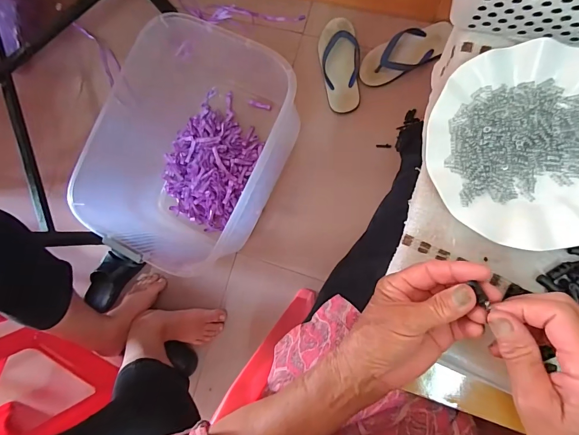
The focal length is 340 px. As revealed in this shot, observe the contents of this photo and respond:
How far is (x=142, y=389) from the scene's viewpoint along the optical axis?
620 millimetres

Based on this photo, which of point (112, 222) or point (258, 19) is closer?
point (112, 222)

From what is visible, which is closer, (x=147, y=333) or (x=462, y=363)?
(x=462, y=363)

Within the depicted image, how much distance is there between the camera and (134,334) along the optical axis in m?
0.788

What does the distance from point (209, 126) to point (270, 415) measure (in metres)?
0.739

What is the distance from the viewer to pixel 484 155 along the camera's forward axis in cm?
31.4

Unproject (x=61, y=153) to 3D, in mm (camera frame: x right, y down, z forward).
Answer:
(-679, -193, 1038)

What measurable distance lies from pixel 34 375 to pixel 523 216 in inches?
50.29

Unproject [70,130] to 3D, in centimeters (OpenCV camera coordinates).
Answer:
(-67.1, -26.9, 106.3)

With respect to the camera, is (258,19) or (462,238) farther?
(258,19)

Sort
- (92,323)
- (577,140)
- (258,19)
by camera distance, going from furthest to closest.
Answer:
(258,19), (92,323), (577,140)

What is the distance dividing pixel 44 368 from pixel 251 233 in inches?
30.49

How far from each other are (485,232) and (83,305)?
782mm

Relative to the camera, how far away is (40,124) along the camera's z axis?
100.9cm

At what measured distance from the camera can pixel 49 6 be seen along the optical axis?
3.203 ft

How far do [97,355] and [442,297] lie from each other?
0.856m

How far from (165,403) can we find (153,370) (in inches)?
2.71

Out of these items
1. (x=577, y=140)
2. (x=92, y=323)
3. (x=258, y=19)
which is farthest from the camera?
(x=258, y=19)

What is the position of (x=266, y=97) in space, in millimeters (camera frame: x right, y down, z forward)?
(-58, -311, 875)

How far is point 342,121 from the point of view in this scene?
2.766 ft

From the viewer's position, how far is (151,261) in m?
0.680

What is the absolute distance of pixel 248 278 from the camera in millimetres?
891

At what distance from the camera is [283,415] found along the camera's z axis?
0.301 meters
